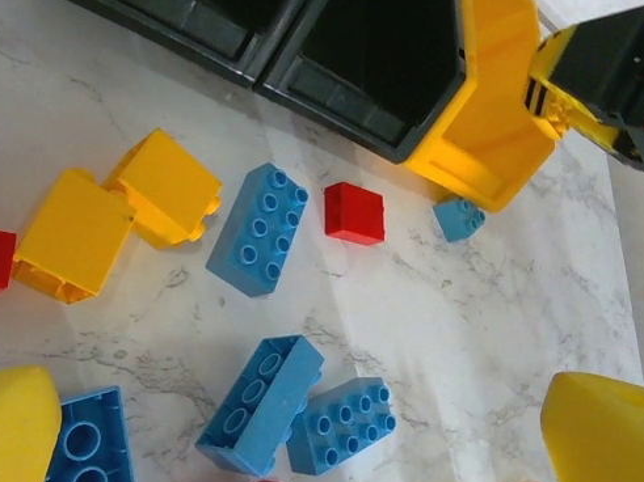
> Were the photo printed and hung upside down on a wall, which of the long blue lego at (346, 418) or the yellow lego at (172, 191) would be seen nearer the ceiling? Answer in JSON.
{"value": "the long blue lego"}
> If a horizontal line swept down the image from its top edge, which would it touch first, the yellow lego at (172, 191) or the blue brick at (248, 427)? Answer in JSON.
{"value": "the yellow lego"}
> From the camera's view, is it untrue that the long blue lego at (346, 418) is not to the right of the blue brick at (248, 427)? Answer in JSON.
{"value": "yes"}
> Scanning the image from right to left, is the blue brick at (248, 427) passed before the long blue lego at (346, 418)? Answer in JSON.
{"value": "no"}
